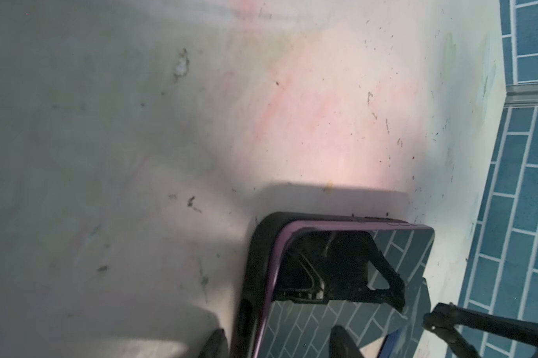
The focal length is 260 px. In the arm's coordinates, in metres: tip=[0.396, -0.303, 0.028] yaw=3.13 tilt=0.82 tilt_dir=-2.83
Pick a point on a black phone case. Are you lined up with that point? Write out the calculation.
Black phone case: at (256, 276)
Spot straight below the gripper: (271, 337)
Error right in the image ~ -0.001 m
Error up in the image ~ 0.021 m
Image right, in the arm's axes = (cos(yaw), sin(yaw)) = (cos(3.13), sin(3.13)) = (-1.000, 0.012)
Image up, in the arm's axes = (-sin(yaw), cos(yaw)) = (-0.012, -1.000)
Move = error right * image right + error up * image up = -0.001 * (-1.000, 0.012) + 0.021 * (-0.012, -1.000) = (0.001, -0.021) m
Goal = tip + move = (0.396, -0.303) + (0.001, -0.021) = (0.397, -0.324) m
Distance to move = sqrt(0.001**2 + (-0.021)**2) = 0.021 m
Lined up (within 0.02 m)? 0.021 >= 0.02, so no
